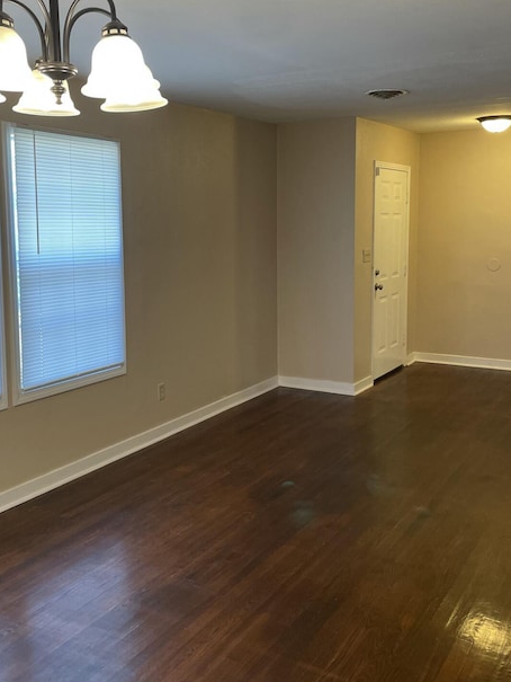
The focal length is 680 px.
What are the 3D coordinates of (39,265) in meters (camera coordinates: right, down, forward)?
(-1.20, -0.42, 3.74)

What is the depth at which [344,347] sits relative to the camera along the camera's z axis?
19.6 ft

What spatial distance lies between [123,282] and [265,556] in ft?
6.66

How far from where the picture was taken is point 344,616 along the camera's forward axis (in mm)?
2724

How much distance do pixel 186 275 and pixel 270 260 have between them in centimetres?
130

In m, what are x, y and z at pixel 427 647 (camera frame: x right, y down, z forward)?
(0.60, 1.08, 2.54)

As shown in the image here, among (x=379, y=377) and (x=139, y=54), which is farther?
(x=379, y=377)

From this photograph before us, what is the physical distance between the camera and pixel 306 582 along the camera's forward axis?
2973 mm

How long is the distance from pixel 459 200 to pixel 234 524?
15.3 ft

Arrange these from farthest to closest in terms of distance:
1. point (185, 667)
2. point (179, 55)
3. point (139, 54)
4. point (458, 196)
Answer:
point (458, 196)
point (179, 55)
point (185, 667)
point (139, 54)

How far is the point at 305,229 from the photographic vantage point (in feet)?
19.7

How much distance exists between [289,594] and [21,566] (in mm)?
1195

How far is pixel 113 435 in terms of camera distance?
4433mm

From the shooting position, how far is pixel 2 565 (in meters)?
3.07

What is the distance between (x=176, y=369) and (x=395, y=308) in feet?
8.90

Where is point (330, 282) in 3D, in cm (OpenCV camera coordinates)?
(64, -51, 595)

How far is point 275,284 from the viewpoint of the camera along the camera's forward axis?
244 inches

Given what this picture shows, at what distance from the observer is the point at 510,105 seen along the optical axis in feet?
17.1

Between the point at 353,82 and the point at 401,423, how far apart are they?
2.48 m

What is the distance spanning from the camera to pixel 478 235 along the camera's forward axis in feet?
22.6

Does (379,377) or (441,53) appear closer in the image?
(441,53)

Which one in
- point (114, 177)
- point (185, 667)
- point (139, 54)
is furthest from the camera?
point (114, 177)

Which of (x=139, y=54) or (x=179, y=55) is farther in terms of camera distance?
(x=179, y=55)
